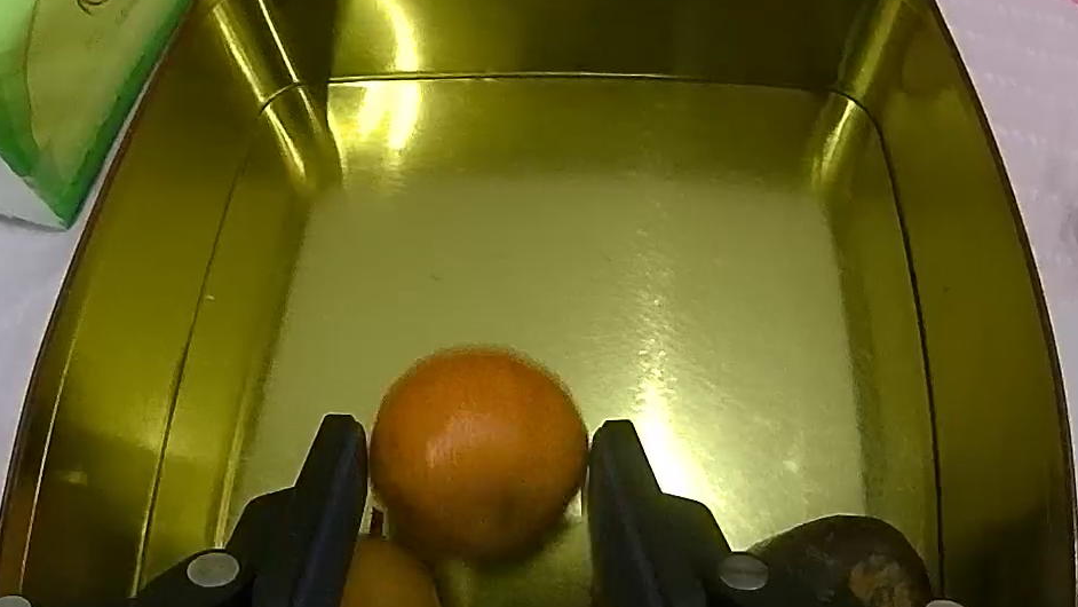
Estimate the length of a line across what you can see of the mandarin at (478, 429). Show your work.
Actual size: about 3.5 cm
Opposite edges: (478, 346), (478, 561)
Apparent size = 561 - 346 = 215 px
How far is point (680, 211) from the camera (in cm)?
16.2
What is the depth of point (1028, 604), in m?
0.08
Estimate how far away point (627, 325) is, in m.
0.15
